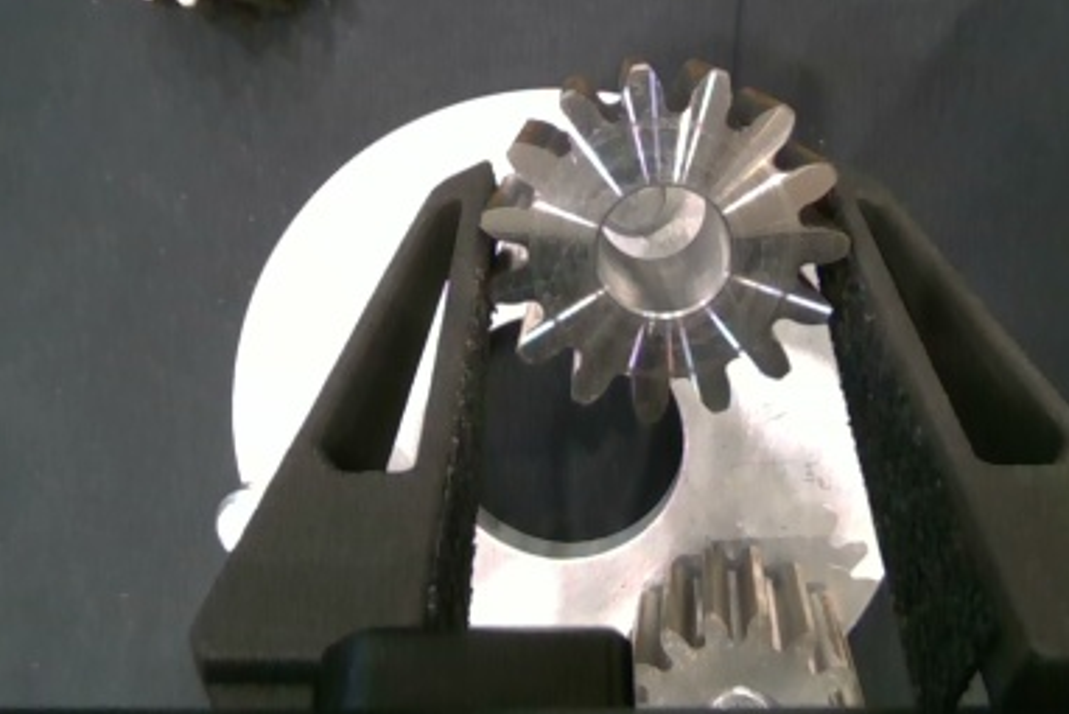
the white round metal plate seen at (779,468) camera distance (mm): 174
